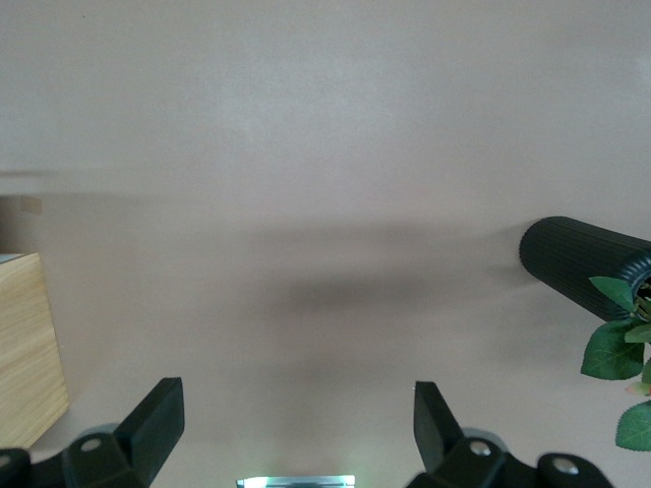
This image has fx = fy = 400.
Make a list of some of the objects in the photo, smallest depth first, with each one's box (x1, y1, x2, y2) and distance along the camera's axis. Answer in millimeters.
- black ribbed vase: [520, 217, 651, 321]; 461 mm
- light wooden box: [0, 254, 69, 448]; 533 mm

